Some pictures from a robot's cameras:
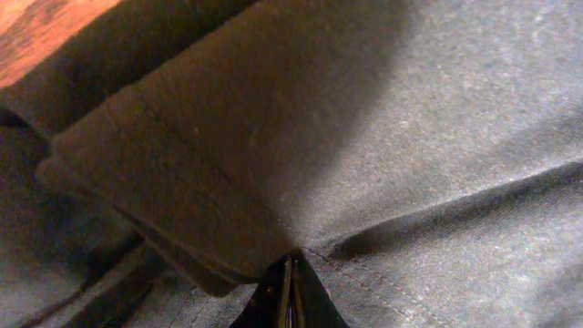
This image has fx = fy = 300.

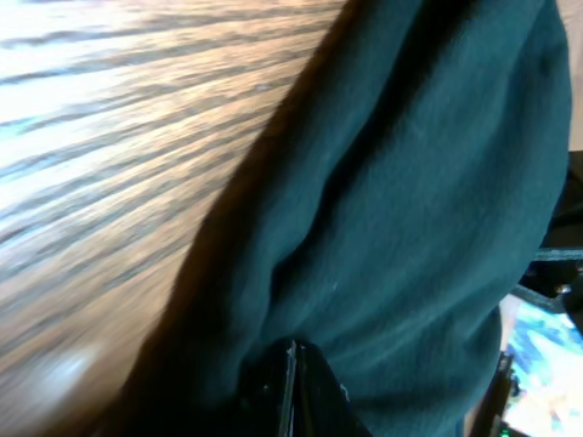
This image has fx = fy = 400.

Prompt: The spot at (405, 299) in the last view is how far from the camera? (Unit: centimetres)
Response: 12.1

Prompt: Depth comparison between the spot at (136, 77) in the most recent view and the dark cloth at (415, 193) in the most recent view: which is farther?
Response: dark cloth at (415, 193) in the most recent view

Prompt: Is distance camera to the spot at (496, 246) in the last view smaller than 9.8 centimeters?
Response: nope

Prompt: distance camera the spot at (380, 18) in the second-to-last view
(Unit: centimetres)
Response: 7.4

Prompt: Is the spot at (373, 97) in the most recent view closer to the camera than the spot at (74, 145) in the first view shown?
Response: nope

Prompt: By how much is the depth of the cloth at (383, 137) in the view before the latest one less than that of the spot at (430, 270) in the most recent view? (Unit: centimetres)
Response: 3.3

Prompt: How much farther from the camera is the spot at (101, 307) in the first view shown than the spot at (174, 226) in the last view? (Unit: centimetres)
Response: 3.3

